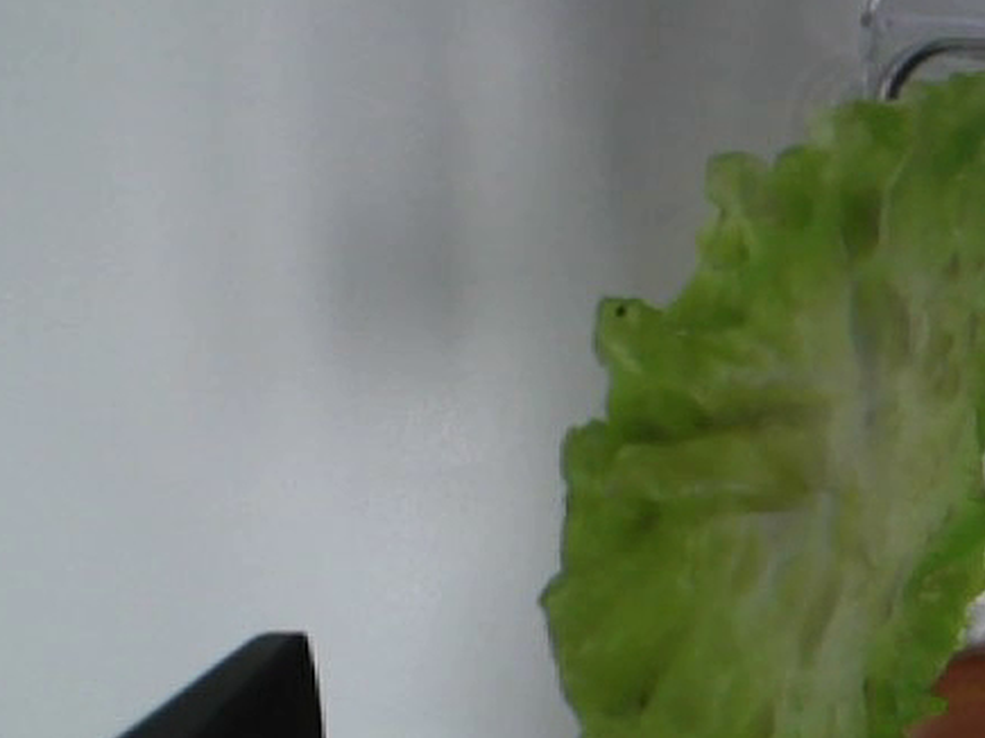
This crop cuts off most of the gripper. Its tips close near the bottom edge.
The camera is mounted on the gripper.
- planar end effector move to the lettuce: Right 0.8 inches / up 0.4 inches.
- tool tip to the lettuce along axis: 1.3 inches.
